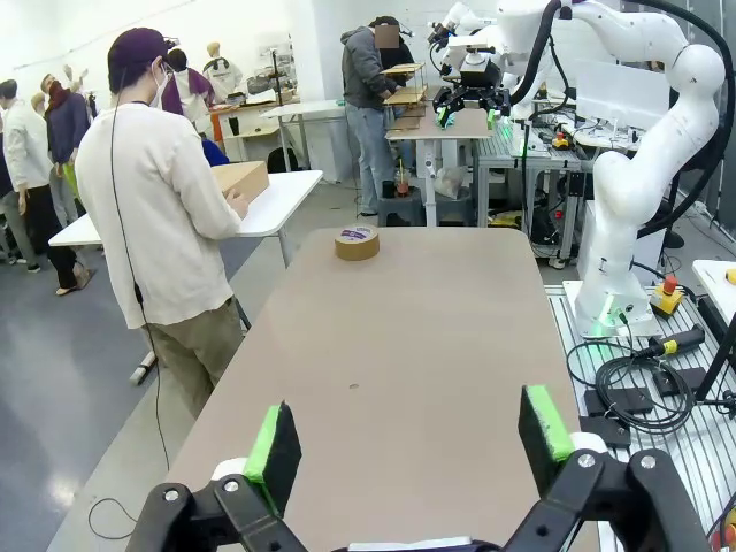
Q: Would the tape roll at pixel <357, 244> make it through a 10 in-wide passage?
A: yes
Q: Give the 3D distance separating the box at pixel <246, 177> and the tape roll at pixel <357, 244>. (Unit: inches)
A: Around 24.0 in, point to point.
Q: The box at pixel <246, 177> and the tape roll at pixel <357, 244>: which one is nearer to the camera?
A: I'd say the tape roll.
